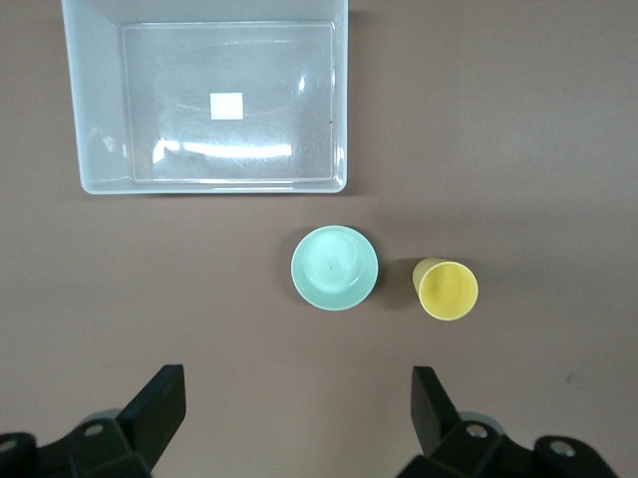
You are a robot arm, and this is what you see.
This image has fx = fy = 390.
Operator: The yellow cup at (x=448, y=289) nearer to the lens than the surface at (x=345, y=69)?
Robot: No
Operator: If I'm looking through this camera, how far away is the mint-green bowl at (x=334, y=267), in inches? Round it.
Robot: Roughly 23 in
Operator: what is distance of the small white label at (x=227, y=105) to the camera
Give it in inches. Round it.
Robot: Roughly 21 in
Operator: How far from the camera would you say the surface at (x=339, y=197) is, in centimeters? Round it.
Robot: Roughly 56 cm
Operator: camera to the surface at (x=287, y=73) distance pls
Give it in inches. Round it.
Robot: Roughly 21 in
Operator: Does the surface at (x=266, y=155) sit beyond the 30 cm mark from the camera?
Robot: Yes
